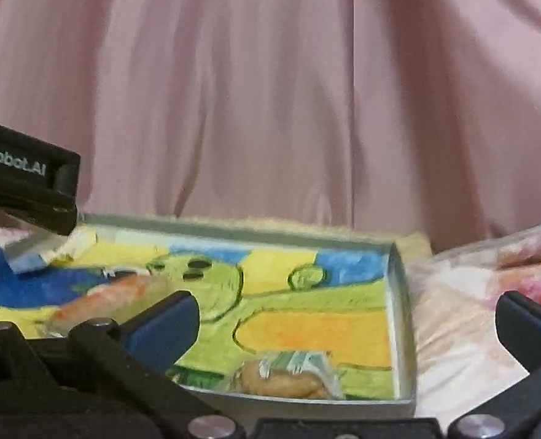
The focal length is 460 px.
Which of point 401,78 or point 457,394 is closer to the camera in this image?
point 457,394

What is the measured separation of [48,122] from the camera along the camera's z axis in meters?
0.59

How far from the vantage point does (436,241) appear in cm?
55.8

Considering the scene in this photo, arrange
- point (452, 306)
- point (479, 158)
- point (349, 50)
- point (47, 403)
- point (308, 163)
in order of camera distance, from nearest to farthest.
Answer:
1. point (47, 403)
2. point (452, 306)
3. point (479, 158)
4. point (349, 50)
5. point (308, 163)

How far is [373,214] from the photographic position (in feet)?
1.93

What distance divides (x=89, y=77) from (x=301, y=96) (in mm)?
311

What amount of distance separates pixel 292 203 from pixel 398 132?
165 mm

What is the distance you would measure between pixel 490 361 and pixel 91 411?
11.41 inches

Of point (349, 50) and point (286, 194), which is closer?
point (349, 50)

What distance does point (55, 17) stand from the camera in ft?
1.75

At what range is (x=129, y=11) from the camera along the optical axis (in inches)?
23.27

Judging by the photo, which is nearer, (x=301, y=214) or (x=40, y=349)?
(x=40, y=349)

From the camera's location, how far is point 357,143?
56.2cm

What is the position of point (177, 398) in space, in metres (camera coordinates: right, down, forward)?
(-0.015, 0.028, 0.068)

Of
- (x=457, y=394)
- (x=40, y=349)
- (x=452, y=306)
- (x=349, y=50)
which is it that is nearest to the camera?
(x=40, y=349)

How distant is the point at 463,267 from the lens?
0.39 metres

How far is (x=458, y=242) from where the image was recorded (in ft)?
1.64

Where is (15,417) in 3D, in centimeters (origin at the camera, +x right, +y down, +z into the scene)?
(-4.0, 3.0, 5.8)

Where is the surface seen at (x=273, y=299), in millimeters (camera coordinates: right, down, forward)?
(2, 69, 393)

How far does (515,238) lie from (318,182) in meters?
0.28

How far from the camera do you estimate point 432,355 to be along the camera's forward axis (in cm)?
29.4

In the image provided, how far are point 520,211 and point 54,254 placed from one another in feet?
1.54

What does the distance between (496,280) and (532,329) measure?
0.977 feet
